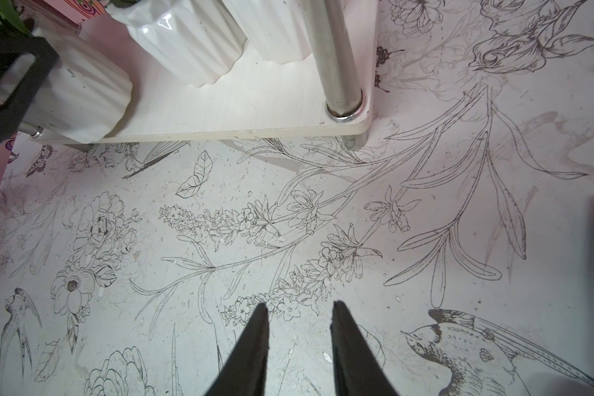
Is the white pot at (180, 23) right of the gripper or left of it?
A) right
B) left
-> B) left
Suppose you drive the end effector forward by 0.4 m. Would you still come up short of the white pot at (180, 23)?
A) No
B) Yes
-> A) No
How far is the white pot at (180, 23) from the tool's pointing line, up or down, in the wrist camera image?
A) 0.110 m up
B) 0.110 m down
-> A) 0.110 m up
